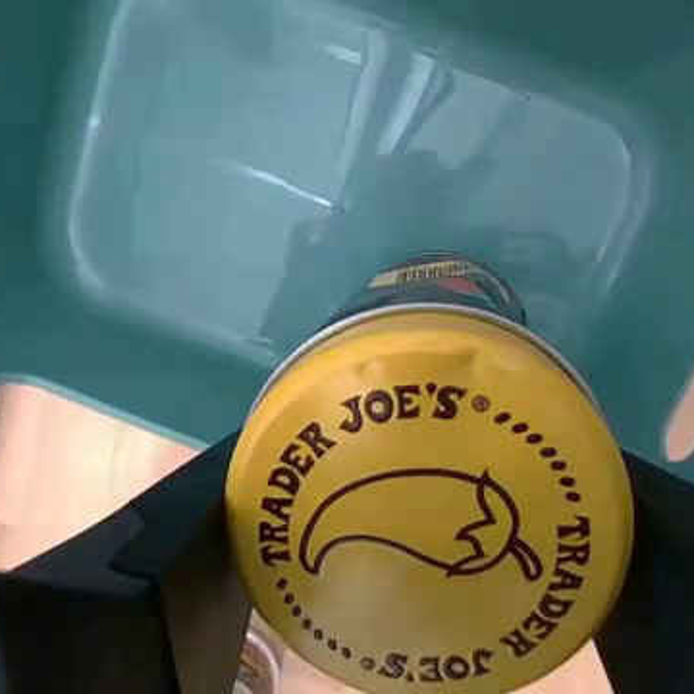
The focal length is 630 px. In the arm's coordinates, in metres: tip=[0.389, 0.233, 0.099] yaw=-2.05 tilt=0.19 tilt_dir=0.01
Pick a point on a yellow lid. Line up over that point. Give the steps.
Yellow lid: pixel (427, 504)
Going straight down, the gripper lands at: (407, 462)
Gap right in the image: about 0.003 m
Gap up in the image: about 0.010 m, ignoring height (the point only appears below the landing spot because of the viewpoint)
Image right, in the arm's axes = (cos(yaw), sin(yaw)) = (cos(-2.05), sin(-2.05)) = (-0.461, -0.887)
Image up, in the arm's axes = (-sin(yaw), cos(yaw)) = (0.887, -0.461)
Move = gap right * image right + gap up * image up = 0.003 * (-0.461, -0.887) + 0.010 * (0.887, -0.461) = (0.007, -0.007) m
Goal = tip + move = (0.389, 0.233) + (0.007, -0.007) = (0.396, 0.226) m
Distance to move = sqrt(0.007^2 + (-0.007)^2) = 0.010 m
Lined up before the move (within 0.02 m)? 0.010 < 0.02, so yes
